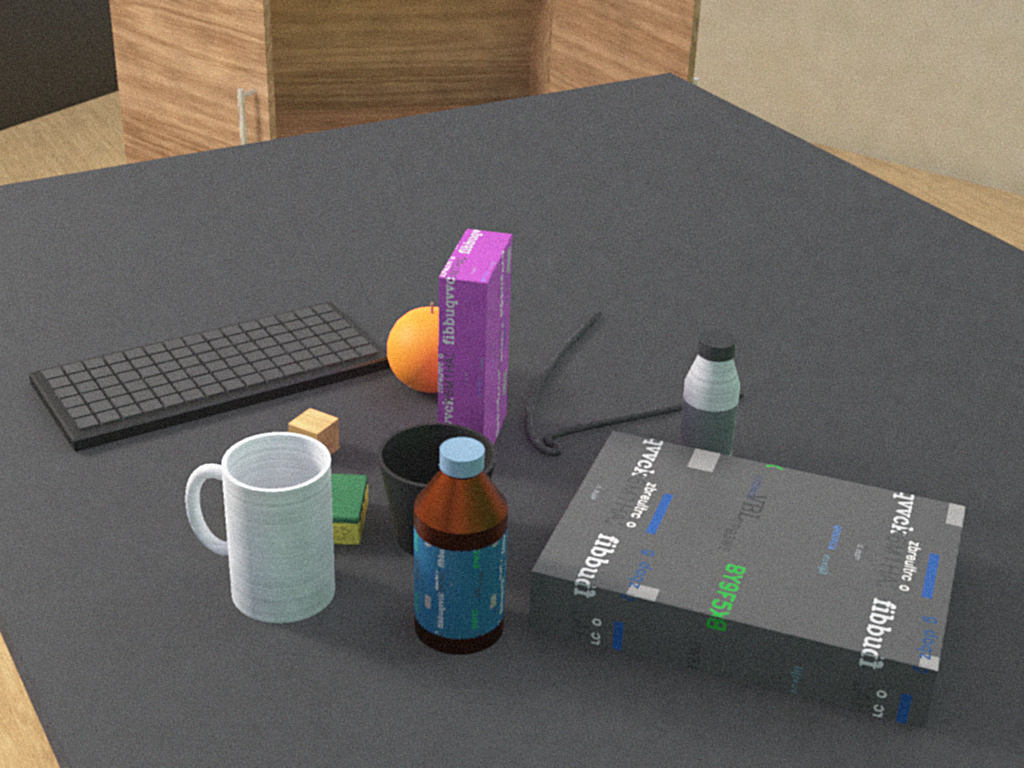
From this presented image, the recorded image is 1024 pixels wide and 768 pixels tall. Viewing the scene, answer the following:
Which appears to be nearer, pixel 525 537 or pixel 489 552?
pixel 489 552

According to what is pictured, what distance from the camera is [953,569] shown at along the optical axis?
1.069 m

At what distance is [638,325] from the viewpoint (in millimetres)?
1489

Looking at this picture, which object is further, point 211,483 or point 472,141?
point 472,141

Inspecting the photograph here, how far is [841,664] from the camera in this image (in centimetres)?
99.9

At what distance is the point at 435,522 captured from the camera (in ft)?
3.287

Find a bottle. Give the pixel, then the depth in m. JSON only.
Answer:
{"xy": [711, 395], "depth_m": 1.189}

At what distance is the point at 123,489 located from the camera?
1.214 m

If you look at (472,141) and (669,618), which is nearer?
(669,618)

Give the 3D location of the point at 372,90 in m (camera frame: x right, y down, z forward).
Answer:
(-0.267, -0.563, 2.856)

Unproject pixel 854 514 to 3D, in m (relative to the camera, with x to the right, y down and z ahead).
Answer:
(0.259, 0.099, 1.125)

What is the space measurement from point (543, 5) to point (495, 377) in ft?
5.348

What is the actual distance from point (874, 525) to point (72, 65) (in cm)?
375.5

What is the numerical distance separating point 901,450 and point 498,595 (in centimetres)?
44.5

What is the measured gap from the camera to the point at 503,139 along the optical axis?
1.920 m

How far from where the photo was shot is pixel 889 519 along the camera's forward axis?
44.11 inches

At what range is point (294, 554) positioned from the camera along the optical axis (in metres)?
1.048

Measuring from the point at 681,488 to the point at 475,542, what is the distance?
8.39 inches
